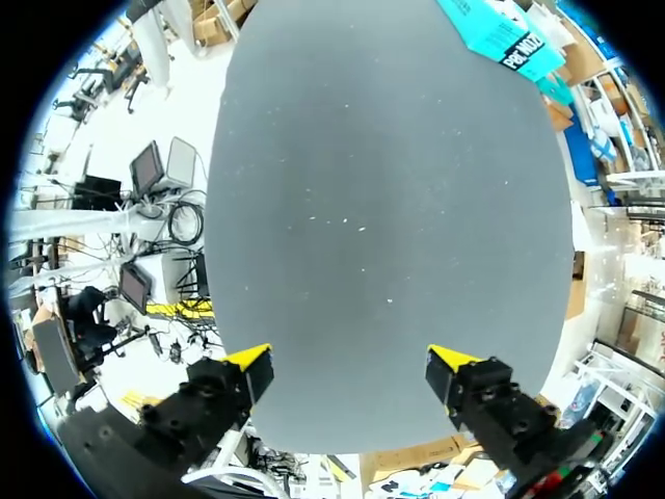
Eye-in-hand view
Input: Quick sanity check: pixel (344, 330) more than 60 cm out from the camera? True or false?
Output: False.
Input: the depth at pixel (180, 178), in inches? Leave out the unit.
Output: 29.0
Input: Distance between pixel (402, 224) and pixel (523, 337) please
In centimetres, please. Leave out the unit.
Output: 32.6
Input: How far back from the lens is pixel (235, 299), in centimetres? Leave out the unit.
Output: 26.9
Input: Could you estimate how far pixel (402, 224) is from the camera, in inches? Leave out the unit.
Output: 10.4
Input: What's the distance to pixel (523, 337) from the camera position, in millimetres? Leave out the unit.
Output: 296
